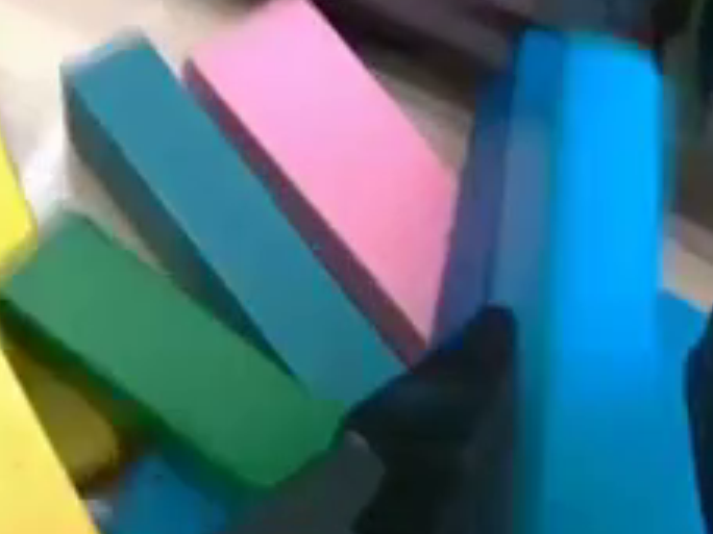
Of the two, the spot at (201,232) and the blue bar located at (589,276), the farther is the spot at (201,232).
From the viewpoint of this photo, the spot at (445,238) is 17 centimetres away.
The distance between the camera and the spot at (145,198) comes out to 16 centimetres.
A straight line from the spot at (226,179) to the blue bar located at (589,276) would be 6 centimetres long.
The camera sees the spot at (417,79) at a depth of 19 centimetres.
